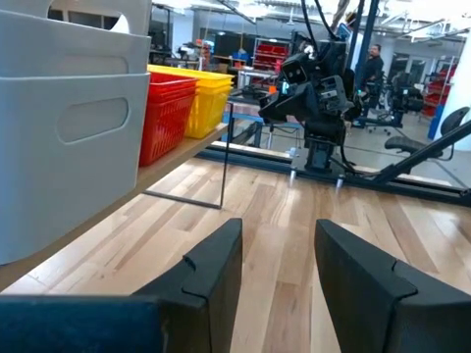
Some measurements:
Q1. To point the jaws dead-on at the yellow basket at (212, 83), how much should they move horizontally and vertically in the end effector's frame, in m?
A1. The alignment correction needed for the yellow basket at (212, 83) in gripper coordinates is 0.062 metres left and 0.034 metres up.

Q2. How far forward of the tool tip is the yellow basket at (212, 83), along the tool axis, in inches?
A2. About 11.6 inches along the axis.

